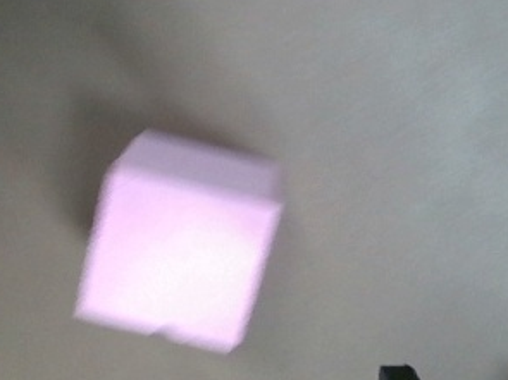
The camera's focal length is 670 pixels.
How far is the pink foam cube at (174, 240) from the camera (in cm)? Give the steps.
Physical size ≈ 6.5 cm
Endpoints: (94, 220), (266, 263)
Size in the image = √((266 − 94)² + (263 − 220)²) = 177 px
Depth = focal length × physical size / size in the image = 670 × 6.5 / 177 = 24.6 cm
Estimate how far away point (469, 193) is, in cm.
29.6
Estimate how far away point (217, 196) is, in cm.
24.2
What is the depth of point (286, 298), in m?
0.311
